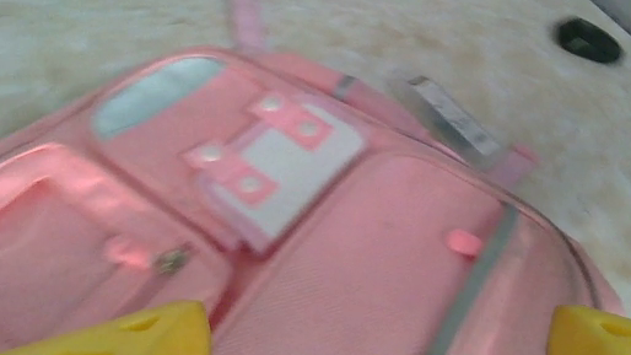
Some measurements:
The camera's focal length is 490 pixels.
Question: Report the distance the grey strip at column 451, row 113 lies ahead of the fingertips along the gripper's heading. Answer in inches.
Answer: about 15.3 in

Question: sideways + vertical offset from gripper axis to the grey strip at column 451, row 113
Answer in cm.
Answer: right 7.4 cm, down 10.9 cm

